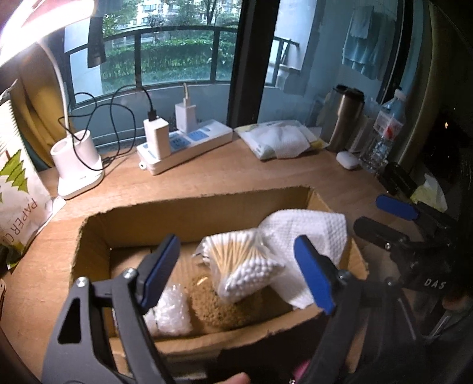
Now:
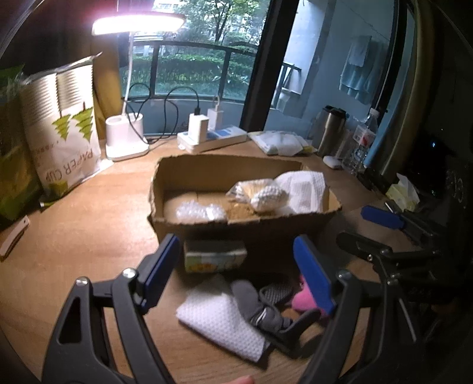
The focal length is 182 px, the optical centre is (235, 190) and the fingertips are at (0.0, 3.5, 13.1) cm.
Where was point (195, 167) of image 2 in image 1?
[140, 218]
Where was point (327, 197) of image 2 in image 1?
[347, 254]
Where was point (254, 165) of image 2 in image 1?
[232, 203]
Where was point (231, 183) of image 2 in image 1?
[199, 233]
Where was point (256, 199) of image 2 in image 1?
[224, 292]
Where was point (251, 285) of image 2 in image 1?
out of view
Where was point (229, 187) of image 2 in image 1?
[198, 240]
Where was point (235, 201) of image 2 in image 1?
[203, 266]
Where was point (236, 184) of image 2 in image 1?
[204, 240]
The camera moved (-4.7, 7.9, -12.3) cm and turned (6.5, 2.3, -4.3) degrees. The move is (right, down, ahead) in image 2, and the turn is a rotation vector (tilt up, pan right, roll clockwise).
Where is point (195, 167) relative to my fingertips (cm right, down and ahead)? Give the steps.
Same point in image 1: (140, 218)
Lens distortion: too large to triangulate
Depth by eye ≈ 28.2 cm
Right of the camera ≈ -6.3 cm
Down from the camera ≈ -3.7 cm
From the fingertips = (right, down, depth) − fingertips = (-6.3, -3.7, 28.2) − (0.0, 3.5, 13.1) = (-6.3, -7.2, 15.1) cm
Is that point where the fingertips would close? no
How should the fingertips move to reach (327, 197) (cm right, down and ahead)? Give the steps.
Same point in image 1: (347, 254)
Lens distortion: too large to triangulate
Depth by eye ≈ 26.9 cm
Right of the camera ≈ 15.1 cm
Down from the camera ≈ 1.1 cm
From the fingertips = (right, down, depth) − fingertips = (15.1, 1.1, 26.9) − (0.0, 3.5, 13.1) = (15.1, -2.4, 13.8) cm
Is that point where the fingertips would close? no
